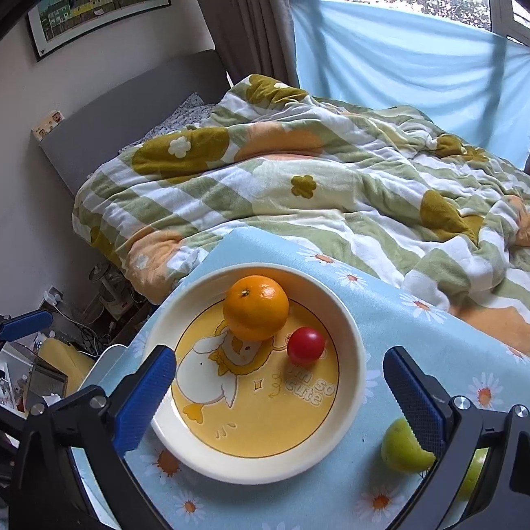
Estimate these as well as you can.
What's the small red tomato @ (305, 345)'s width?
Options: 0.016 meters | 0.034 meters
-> 0.034 meters
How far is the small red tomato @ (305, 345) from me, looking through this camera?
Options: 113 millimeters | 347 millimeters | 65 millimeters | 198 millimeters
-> 198 millimeters
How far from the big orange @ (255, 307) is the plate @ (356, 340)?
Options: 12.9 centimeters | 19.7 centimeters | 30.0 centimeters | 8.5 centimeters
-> 8.5 centimeters
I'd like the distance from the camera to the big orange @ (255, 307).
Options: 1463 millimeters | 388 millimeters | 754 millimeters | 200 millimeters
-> 200 millimeters
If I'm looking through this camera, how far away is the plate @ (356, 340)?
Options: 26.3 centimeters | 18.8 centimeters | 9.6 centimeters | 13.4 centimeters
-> 18.8 centimeters
